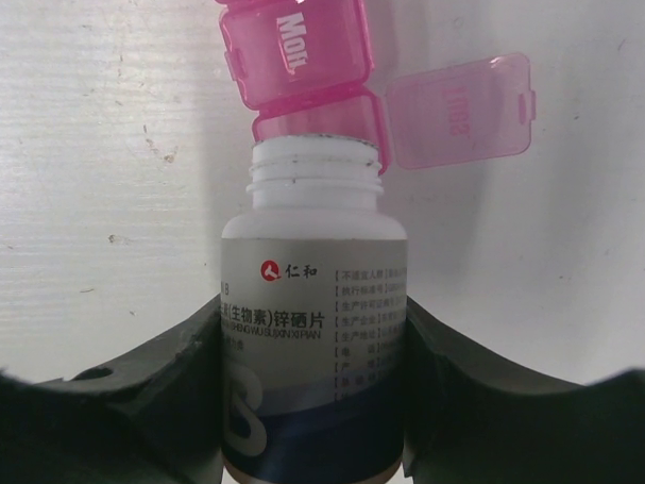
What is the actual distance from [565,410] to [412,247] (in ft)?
0.403

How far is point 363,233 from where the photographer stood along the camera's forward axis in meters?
0.094

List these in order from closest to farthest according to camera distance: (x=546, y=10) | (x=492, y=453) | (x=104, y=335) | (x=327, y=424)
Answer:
(x=492, y=453) → (x=327, y=424) → (x=546, y=10) → (x=104, y=335)

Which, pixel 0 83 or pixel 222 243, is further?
pixel 0 83

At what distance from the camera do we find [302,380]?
92 millimetres

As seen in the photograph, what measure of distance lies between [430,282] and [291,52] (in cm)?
10.6

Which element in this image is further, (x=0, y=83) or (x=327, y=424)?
(x=0, y=83)

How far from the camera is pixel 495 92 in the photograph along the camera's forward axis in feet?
0.376

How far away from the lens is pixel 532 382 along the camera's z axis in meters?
0.066

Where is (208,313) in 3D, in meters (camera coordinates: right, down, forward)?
(-0.031, 0.020, 0.113)

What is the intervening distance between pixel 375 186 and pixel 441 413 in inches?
2.16

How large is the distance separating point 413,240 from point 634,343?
0.116m

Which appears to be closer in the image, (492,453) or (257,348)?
(492,453)

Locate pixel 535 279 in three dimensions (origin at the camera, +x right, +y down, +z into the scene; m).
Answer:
(0.089, 0.016, 0.172)

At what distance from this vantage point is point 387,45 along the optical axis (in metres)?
0.134

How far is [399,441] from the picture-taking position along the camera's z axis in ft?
0.351

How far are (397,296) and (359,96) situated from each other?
0.059 meters

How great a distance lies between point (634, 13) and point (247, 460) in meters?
0.172

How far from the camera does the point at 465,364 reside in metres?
0.079

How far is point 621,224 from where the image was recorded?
162 mm

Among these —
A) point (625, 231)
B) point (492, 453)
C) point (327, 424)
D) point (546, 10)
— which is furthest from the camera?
point (625, 231)

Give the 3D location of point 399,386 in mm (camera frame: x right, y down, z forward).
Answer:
(20, 37, 106)

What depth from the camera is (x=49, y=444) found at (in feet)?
0.155
